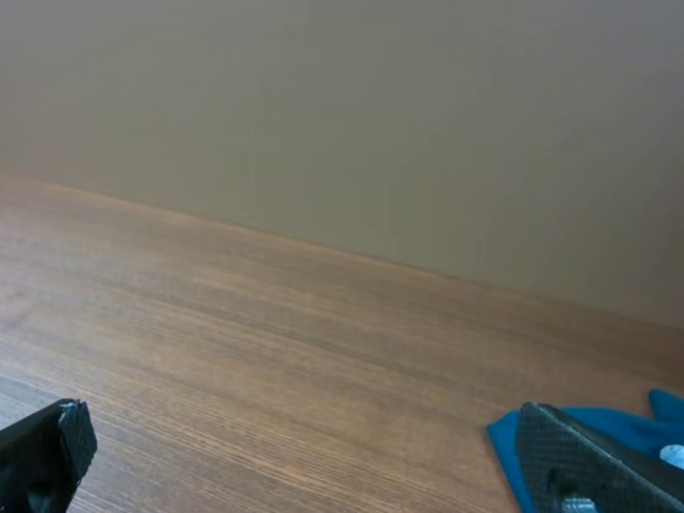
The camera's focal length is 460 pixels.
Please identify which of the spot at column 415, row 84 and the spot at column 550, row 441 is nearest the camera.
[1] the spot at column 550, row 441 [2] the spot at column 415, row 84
[1]
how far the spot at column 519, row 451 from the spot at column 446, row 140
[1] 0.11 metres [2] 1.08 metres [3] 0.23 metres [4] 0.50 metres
[4]
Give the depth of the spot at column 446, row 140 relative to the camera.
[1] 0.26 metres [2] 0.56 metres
[2]
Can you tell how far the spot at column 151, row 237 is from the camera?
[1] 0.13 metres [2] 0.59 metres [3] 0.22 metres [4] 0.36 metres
[2]
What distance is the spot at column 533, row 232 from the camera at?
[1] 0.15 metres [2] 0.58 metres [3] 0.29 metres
[2]
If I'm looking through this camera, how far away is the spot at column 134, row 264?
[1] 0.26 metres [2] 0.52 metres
[2]
